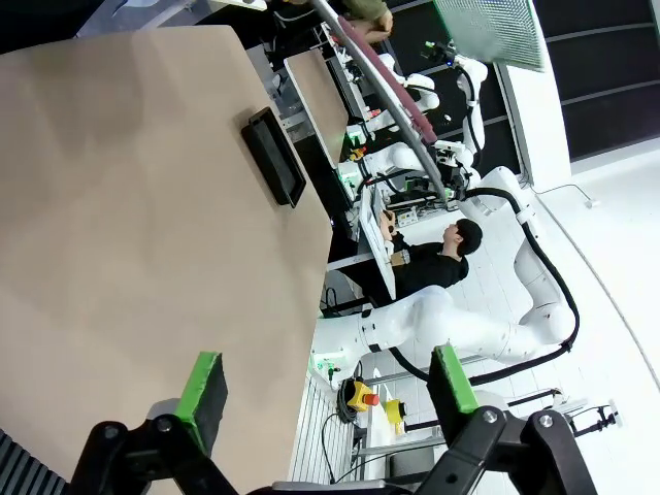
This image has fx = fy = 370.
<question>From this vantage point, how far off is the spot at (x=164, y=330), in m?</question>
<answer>About 0.346 meters.</answer>
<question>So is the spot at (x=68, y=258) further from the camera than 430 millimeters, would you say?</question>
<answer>No.</answer>
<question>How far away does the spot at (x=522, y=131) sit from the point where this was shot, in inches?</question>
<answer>About 151.5 inches.</answer>
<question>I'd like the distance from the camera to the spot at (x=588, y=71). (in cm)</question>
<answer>About 319.7 centimeters.</answer>
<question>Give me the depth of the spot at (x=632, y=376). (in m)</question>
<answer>About 1.902 meters.</answer>
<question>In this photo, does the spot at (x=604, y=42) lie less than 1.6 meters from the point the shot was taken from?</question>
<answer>No.</answer>
